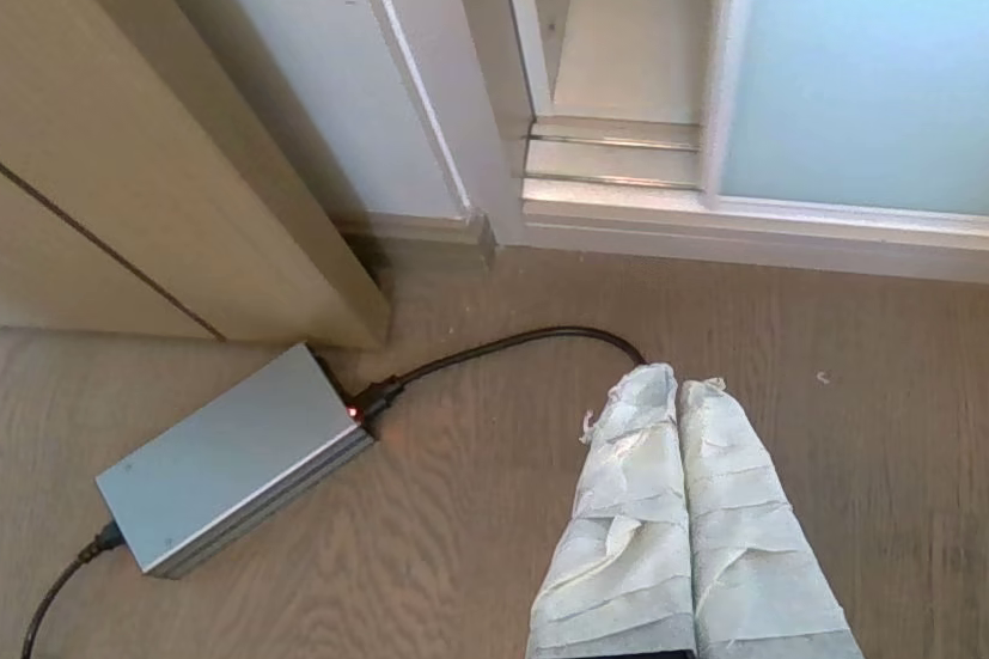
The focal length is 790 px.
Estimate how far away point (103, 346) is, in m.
0.760
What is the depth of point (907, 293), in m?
0.742
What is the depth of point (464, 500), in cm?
70.0
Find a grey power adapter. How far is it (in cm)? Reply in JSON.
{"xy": [236, 461], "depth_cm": 66.5}
